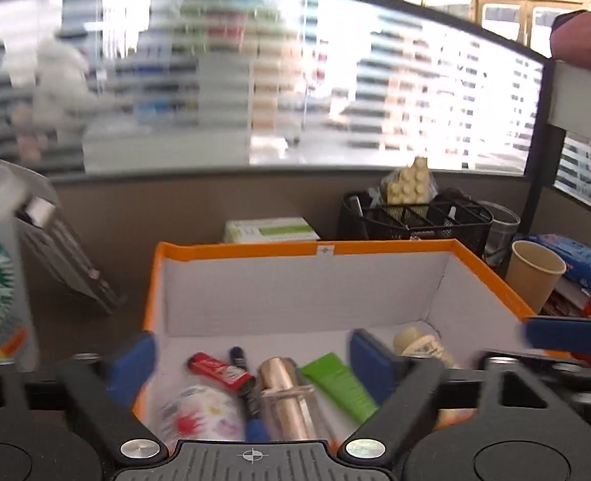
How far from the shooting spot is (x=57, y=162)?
344 mm

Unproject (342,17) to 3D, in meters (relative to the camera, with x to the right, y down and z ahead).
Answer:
(0.058, -0.249, 0.380)

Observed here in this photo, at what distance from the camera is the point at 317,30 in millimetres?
378

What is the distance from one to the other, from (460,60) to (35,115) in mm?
530

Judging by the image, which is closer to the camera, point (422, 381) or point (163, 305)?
point (422, 381)

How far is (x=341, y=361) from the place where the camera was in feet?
1.110

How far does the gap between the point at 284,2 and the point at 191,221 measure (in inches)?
10.43

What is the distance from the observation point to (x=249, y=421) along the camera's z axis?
250mm

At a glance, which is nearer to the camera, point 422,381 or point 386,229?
point 422,381

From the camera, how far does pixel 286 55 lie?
38.1 cm

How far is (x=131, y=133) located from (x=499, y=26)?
496.1 centimetres

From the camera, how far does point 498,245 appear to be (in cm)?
52.4

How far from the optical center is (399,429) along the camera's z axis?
0.064 metres

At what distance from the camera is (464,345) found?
1.151ft

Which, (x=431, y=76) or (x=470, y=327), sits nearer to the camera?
(x=470, y=327)

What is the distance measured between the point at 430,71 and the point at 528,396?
47.0cm

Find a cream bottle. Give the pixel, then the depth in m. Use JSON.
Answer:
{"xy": [421, 344], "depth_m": 0.296}

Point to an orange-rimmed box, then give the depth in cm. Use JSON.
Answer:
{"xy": [480, 271], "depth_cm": 33.2}

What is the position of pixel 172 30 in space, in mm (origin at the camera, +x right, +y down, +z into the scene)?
(-117, -210, 328)
